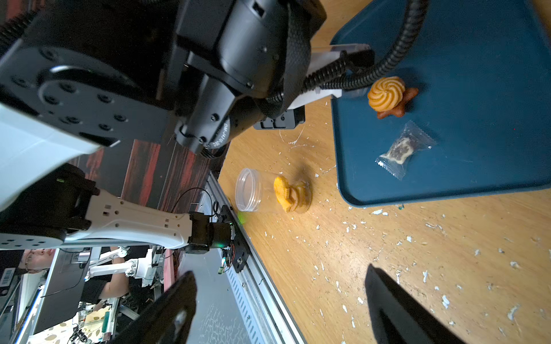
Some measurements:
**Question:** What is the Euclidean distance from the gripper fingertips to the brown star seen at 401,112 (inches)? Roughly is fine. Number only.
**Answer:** 10

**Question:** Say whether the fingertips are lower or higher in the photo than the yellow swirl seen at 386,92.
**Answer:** Lower.

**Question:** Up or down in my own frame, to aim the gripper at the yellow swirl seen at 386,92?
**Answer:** up

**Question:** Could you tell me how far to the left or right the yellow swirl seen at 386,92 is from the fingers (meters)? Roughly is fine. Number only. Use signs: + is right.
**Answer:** +0.13

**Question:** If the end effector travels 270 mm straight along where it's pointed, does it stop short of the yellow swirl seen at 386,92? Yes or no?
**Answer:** No.

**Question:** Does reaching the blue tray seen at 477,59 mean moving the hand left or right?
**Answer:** right

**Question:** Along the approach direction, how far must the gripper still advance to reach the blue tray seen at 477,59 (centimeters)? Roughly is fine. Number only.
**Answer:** 17

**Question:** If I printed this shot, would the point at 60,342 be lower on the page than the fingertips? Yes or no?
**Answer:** Yes.

